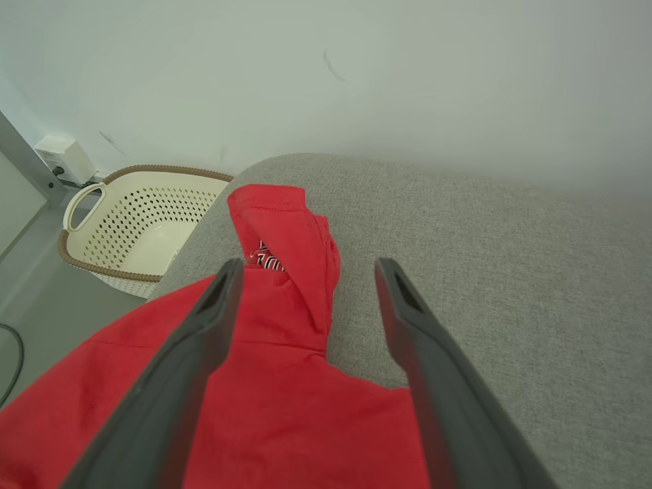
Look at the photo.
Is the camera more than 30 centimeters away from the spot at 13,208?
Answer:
Yes.
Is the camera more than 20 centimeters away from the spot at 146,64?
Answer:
Yes.
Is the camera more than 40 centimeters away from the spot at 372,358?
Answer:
No.
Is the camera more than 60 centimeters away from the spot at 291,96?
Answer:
No.
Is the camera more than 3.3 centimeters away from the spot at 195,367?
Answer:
Yes.
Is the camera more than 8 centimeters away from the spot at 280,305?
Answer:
Yes.
